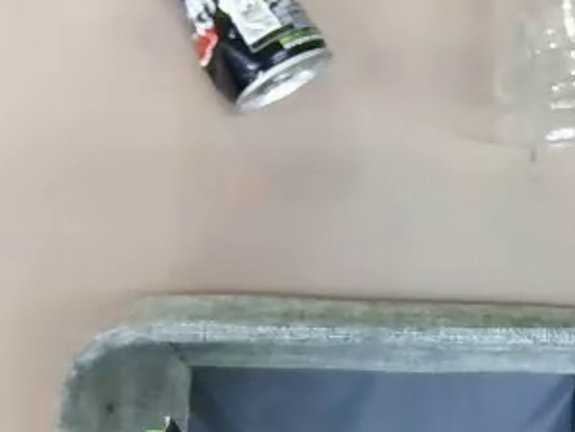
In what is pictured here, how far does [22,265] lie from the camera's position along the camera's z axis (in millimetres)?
343

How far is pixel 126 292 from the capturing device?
0.344 metres

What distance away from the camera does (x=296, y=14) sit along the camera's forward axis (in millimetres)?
308

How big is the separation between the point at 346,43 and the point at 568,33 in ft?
0.402

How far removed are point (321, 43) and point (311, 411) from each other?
0.583 feet

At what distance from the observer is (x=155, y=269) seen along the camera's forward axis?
345mm

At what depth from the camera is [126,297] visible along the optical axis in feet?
1.129

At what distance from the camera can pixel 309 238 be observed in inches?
13.64

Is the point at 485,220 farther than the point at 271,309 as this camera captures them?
Yes

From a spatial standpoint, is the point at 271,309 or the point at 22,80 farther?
the point at 22,80

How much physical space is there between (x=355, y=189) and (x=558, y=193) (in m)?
0.108

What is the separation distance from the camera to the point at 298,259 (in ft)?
1.135

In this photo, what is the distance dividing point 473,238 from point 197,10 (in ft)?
0.579

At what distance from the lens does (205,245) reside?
13.60 inches

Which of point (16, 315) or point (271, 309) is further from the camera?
point (16, 315)

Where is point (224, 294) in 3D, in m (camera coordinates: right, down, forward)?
(-0.031, 0.038, 0.345)

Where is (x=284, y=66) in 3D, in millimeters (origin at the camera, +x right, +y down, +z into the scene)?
(-2, -66, 306)
